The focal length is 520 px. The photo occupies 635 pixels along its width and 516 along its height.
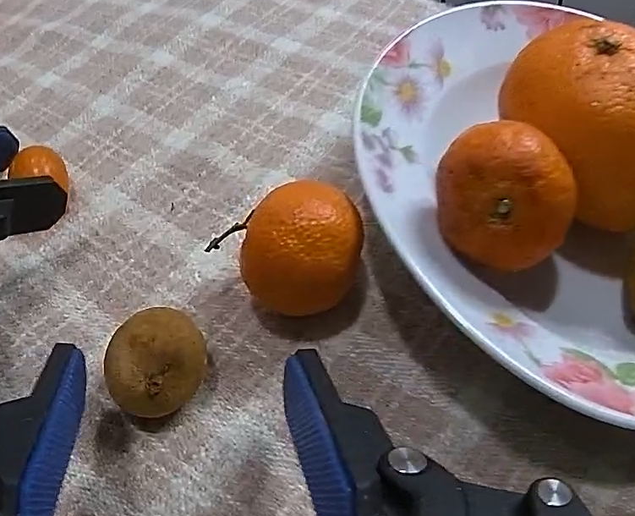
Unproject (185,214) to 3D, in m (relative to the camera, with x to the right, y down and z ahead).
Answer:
(-0.046, -0.015, 0.177)

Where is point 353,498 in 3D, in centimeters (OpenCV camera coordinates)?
(0.7, 3.7, 7.5)

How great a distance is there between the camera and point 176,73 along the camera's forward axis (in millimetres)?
225

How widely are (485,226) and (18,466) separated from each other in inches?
4.40

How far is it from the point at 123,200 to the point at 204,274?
0.154 ft

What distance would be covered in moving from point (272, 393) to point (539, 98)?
11.3 centimetres

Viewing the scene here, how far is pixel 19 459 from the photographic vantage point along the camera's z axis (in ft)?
0.227

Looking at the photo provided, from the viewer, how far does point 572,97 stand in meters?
0.129

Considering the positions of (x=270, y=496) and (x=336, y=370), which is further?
(x=336, y=370)

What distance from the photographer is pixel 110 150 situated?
196 millimetres

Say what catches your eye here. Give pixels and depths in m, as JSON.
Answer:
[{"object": "mandarin", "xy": [504, 194], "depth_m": 0.119}, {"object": "flowered plate", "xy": [430, 236], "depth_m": 0.139}, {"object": "brown round fruit", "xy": [156, 363], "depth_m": 0.122}]

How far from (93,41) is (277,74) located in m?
0.111

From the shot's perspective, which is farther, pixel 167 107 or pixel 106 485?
pixel 167 107

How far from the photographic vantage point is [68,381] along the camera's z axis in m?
0.096

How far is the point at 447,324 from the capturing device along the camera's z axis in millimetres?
152

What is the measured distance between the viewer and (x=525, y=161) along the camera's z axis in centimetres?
11.8

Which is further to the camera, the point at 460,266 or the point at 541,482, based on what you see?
the point at 460,266

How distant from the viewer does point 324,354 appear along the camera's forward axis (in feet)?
0.485
